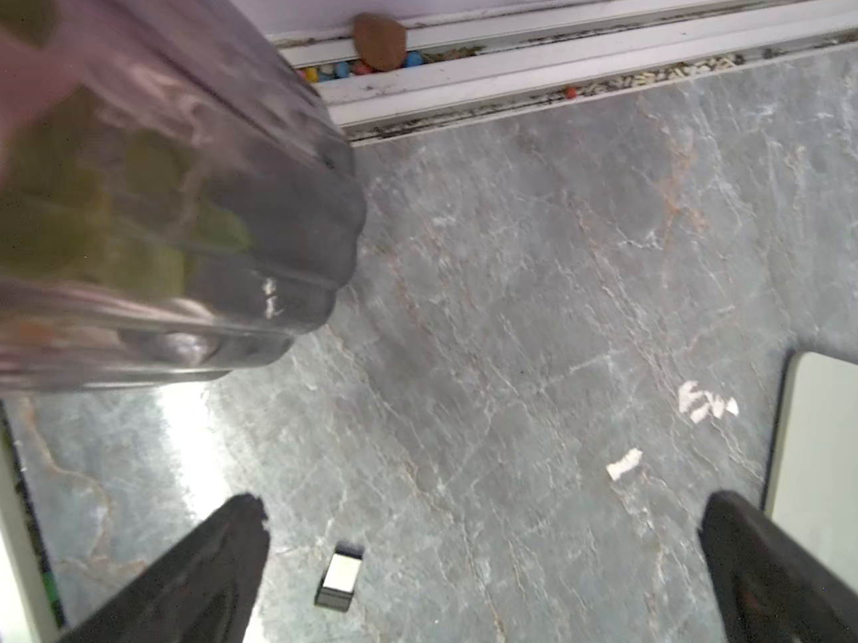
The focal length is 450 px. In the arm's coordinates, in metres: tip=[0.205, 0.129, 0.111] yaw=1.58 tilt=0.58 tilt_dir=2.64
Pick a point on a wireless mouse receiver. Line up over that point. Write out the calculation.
Wireless mouse receiver: pixel (340, 579)
Spot straight below the gripper: (401, 398)
Offset right in the image ≈ -0.025 m
Offset up in the image ≈ -0.068 m
Image right, in the arm's axes = (cos(yaw), sin(yaw)) = (cos(1.58), sin(1.58)) = (-0.009, 1.000)
Image up, in the arm's axes = (-sin(yaw), cos(yaw)) = (-1.000, -0.009)
Move = offset right × image right + offset up × image up = -0.025 × (-0.009, 1.000) + (-0.068) × (-1.000, -0.009) = (0.068, -0.024) m
Target = tip + move = (0.205, 0.129) + (0.068, -0.024) = (0.273, 0.105) m
Length of the move = √(0.068² + (-0.024)²) = 0.072 m
Already lined up (within 0.02 m)? 0.072 ≥ 0.02, so no
